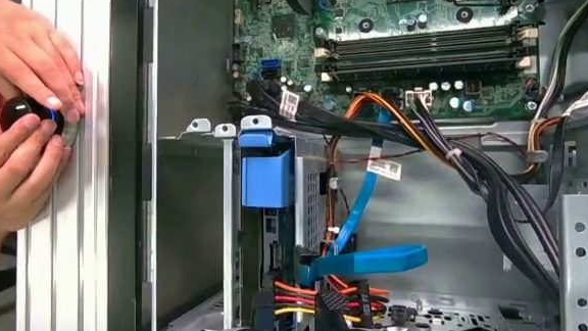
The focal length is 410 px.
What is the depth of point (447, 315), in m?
0.308
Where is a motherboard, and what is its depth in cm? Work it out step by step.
Location: (400, 1)
Opposite edges: (235, 13), (541, 13)
Size in the image = 541 - 235 = 306 px
Physical size: about 24.8 cm
Distance = focal length * physical size / size in the image = 410 * 24.8 / 306 = 33.2 cm
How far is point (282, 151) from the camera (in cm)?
22.2
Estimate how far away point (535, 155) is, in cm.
27.0
